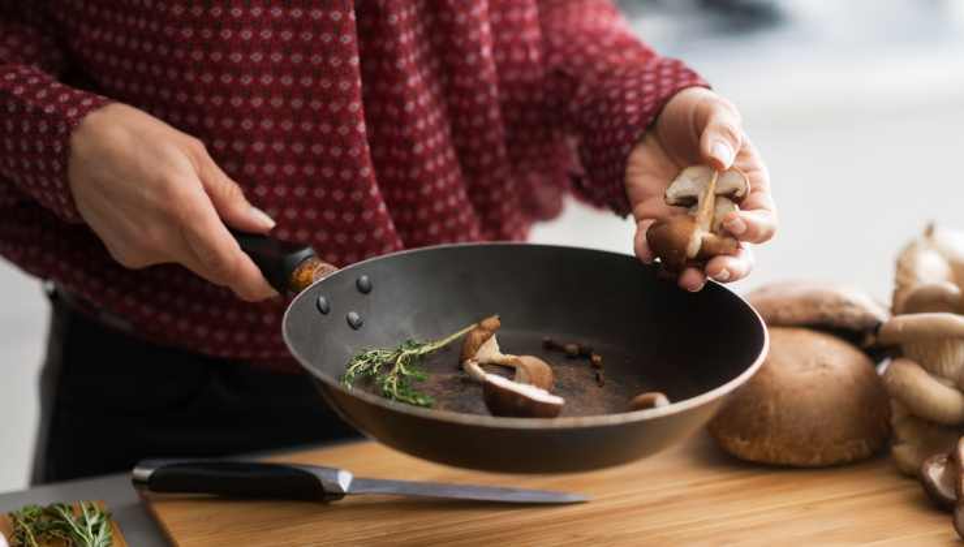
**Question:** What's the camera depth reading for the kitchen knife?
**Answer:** About 0.846 metres from the camera.

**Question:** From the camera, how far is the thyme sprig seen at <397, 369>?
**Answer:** I'd estimate 0.800 metres.

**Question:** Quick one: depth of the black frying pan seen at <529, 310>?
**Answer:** The depth is 0.872 metres.

